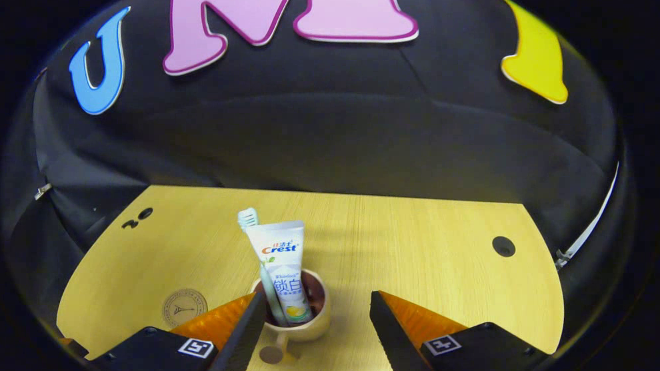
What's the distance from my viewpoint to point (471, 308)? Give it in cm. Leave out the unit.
20.9
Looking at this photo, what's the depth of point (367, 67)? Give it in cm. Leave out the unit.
23.9
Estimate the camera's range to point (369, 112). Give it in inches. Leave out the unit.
11.5
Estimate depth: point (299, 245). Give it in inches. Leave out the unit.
7.1
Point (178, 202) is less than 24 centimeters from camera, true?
no
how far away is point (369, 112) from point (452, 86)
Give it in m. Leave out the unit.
0.135
